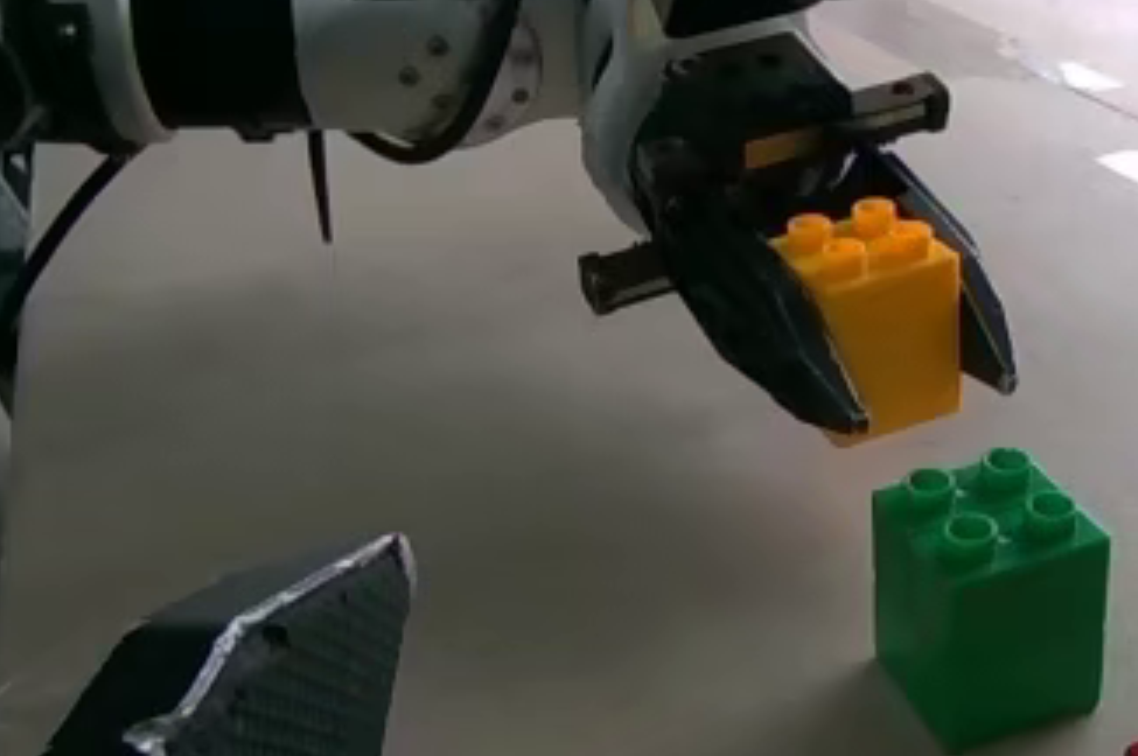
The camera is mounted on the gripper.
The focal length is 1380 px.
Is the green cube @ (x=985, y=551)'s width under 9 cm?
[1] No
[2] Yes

2

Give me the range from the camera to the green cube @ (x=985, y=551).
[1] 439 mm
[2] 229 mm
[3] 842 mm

2

